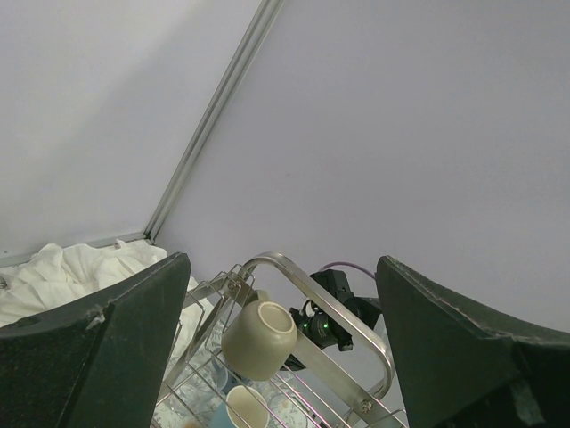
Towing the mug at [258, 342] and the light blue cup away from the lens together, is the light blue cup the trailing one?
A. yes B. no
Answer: B
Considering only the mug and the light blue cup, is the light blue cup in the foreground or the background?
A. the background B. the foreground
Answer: A
